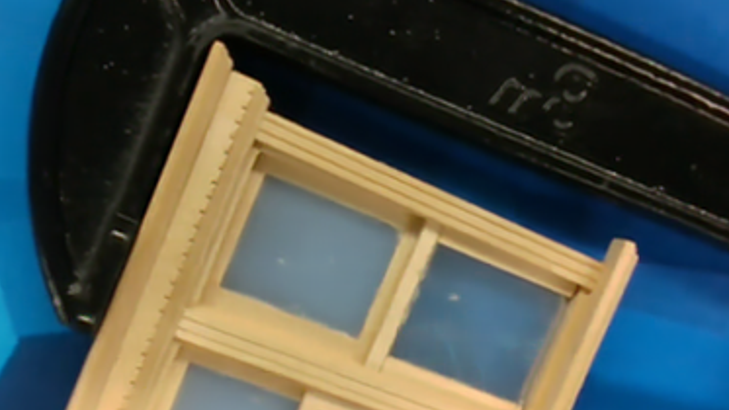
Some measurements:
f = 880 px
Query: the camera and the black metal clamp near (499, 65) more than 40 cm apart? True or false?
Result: false
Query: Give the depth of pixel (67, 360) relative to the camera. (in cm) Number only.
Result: 27.1
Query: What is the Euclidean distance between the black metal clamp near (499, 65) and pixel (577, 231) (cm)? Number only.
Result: 6.3
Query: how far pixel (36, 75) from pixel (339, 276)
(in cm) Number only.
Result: 11.2
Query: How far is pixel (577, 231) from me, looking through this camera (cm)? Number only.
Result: 30.0
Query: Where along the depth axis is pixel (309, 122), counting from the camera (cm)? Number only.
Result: 27.9
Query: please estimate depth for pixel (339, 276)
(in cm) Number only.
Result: 28.4
